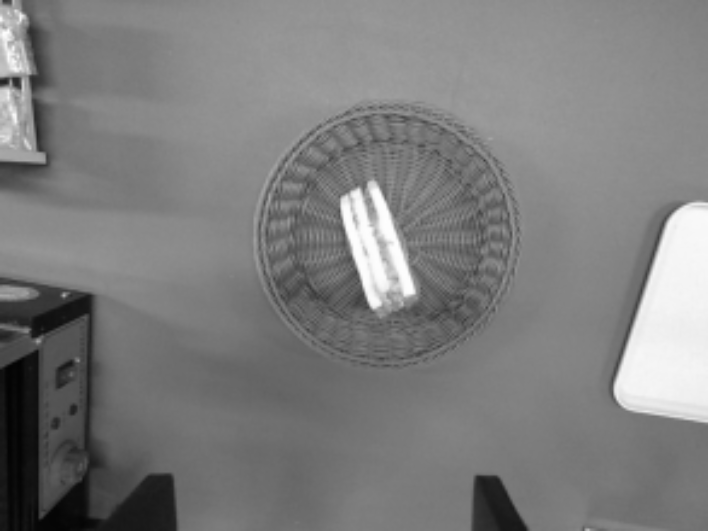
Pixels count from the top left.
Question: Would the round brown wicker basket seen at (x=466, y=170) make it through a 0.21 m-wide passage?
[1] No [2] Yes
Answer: 1

